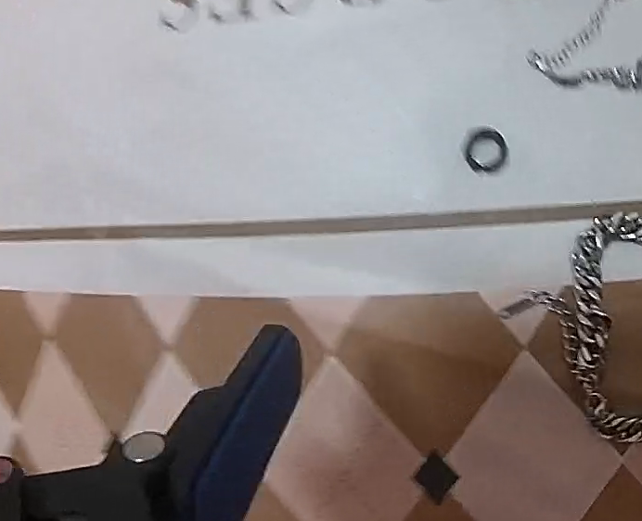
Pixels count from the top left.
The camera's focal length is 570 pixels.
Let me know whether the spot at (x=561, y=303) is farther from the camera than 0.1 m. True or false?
true
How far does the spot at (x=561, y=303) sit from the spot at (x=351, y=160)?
about 0.079 m
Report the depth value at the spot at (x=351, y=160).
about 0.179 m
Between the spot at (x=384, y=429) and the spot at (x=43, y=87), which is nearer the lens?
the spot at (x=384, y=429)
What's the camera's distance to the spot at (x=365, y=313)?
about 0.178 m
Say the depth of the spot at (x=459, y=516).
about 0.172 m
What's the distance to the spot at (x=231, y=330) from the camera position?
about 0.191 m
